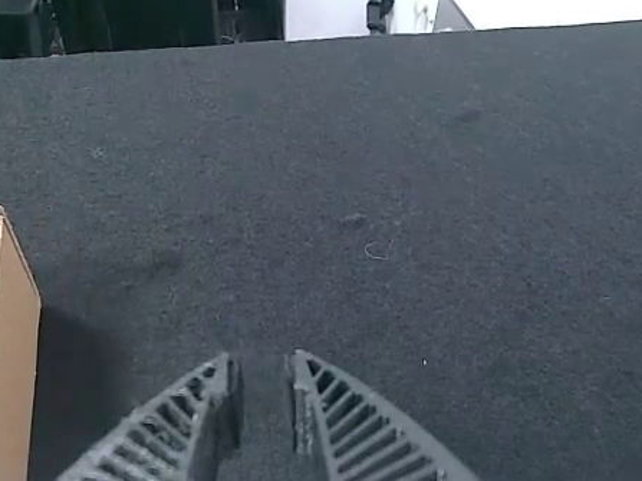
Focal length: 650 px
1. Say the depth of point (546, 460). [inches]
Around 8.3 inches
2. What is the Euclidean distance between point (262, 254) and point (175, 290), in inches?
Around 1.5 inches
3. So how far away from us is point (262, 254) in this picture, in inches?
Around 10.7 inches
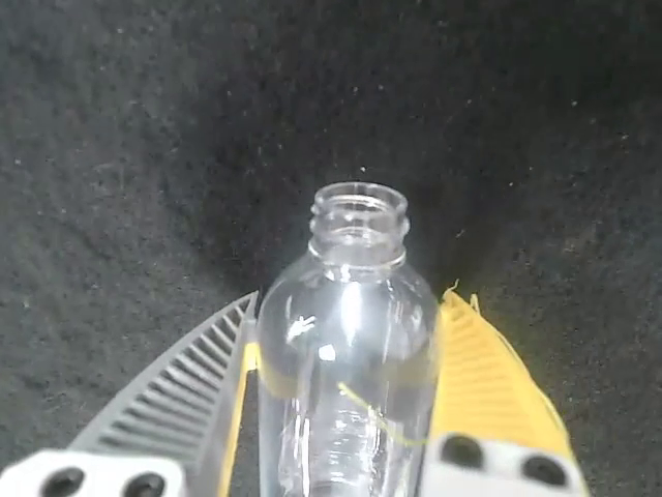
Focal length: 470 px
4. Say the depth of point (509, 72). [inches]
Around 4.0 inches
5. What is the Euclidean distance between point (450, 148) and point (462, 257), in inches?
Around 1.1 inches
6. So how far away from us is point (462, 257) in this picture, in inches?
Around 4.7 inches
